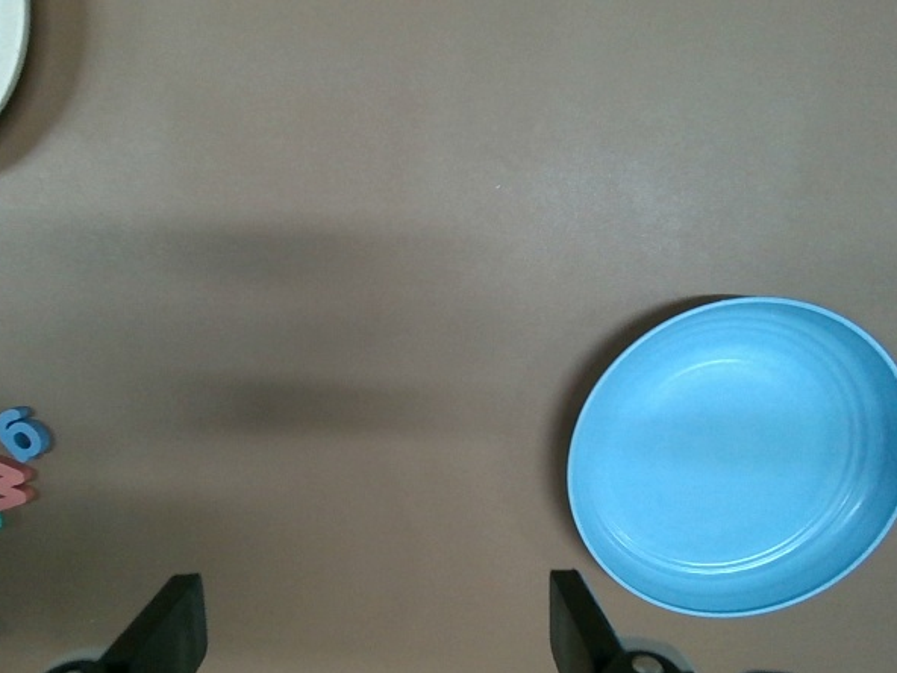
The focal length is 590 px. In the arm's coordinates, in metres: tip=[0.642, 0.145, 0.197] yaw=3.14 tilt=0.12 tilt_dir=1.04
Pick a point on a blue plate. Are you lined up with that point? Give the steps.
Blue plate: pixel (738, 455)
Going straight down, the gripper lands at: (415, 393)
Offset right in the picture ≈ 0.198 m
Offset up in the picture ≈ -0.040 m
Picture right, in the arm's axes = (cos(yaw), sin(yaw)) = (cos(3.14), sin(3.14)) = (-1.000, 0.002)
Picture up, in the arm's axes = (-sin(yaw), cos(yaw)) = (-0.002, -1.000)
Move = offset right × picture right + offset up × picture up = 0.198 × (-1.000, 0.002) + (-0.040) × (-0.002, -1.000) = (-0.198, 0.040) m
New position = tip + move = (0.642, 0.145) + (-0.198, 0.040) = (0.444, 0.185) m
Distance to move = √((-0.198)² + 0.040²) = 0.202 m
Lined up (within 0.02 m)? 0.202 ≥ 0.02, so no
